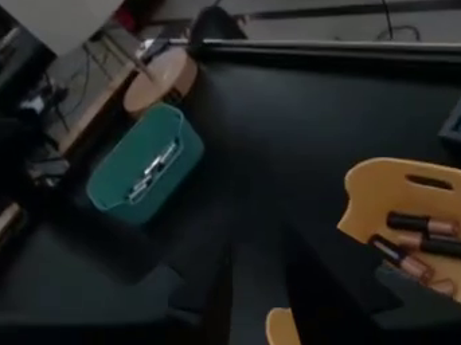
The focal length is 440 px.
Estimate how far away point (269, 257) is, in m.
0.403
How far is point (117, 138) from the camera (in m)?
0.762
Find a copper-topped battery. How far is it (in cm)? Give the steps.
Pixel: (424, 223)
Opposite edges: (387, 219), (459, 229)
Apparent size = √((459 − 387)² + (229 − 219)²) = 73 px
Real size ≈ 4.9 cm
Depth = focal length × real size / apparent size = 440 × 4.9 / 73 = 29.5 cm
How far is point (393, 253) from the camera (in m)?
0.317
